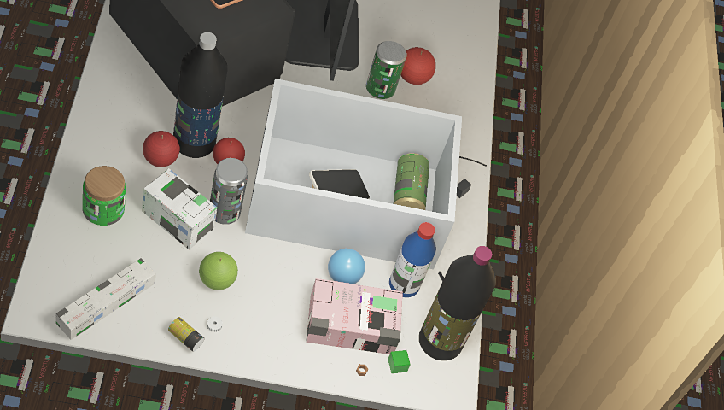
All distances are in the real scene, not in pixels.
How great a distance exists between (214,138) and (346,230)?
0.34m

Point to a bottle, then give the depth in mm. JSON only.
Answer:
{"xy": [200, 98], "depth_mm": 2446}

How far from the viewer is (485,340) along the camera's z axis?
3.20 m

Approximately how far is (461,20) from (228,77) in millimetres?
633

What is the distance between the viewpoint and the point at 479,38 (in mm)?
2940

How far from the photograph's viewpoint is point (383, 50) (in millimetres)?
2696

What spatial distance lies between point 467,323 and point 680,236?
415mm

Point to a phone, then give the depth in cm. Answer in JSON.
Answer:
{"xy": [340, 182], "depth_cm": 256.6}

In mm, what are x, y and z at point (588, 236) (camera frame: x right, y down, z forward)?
(516, 71, 2925)

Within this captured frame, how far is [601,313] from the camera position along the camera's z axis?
270.8cm

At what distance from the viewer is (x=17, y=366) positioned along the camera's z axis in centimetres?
292.8

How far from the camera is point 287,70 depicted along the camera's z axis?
2.78 metres

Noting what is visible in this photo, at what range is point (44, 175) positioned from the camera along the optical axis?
3238 millimetres

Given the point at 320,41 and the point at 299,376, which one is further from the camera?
the point at 320,41

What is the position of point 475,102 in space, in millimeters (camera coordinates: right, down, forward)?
(251, -226, 2828)

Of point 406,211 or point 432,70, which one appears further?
point 432,70

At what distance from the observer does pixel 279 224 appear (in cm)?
248.0

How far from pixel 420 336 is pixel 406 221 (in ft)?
0.72

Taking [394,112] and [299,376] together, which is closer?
[299,376]
